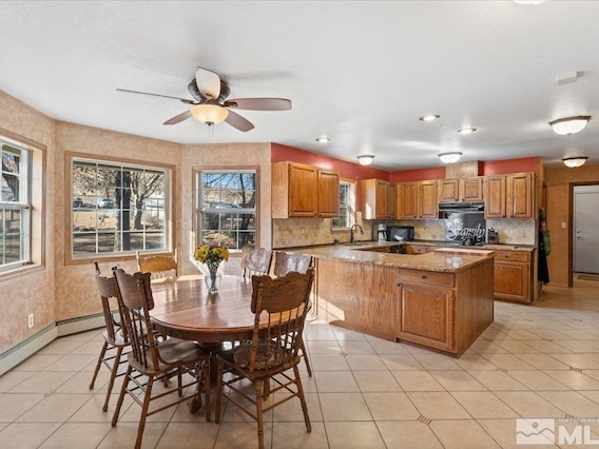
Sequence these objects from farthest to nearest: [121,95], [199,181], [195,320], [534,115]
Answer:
[199,181], [534,115], [121,95], [195,320]

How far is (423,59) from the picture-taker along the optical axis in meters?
2.26

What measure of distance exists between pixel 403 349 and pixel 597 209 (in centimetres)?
707

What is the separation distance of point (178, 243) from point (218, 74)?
2.77 meters

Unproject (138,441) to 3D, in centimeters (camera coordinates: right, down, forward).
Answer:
(-92, 123, 179)

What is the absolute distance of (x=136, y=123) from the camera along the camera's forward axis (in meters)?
3.65

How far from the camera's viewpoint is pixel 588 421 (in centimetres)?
224

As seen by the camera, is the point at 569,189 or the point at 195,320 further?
the point at 569,189

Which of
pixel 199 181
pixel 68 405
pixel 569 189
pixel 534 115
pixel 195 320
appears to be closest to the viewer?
pixel 195 320

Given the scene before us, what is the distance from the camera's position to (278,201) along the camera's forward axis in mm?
4469

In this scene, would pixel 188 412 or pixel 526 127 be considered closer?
pixel 188 412

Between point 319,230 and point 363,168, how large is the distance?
1843mm

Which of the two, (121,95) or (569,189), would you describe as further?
(569,189)

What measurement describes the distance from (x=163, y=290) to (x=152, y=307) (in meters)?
0.90

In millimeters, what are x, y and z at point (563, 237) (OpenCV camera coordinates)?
(5338, 267, 6726)

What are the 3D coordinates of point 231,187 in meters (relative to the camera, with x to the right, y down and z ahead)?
(-1.00, -0.55, 4.66)

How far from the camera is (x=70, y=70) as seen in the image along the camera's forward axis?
235cm

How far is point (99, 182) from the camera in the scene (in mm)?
3935

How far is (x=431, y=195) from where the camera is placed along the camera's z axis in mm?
6296

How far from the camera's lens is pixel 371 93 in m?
2.86

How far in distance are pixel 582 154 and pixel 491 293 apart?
10.3 feet

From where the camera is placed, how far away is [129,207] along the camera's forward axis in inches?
165

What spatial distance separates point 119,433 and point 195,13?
255 centimetres
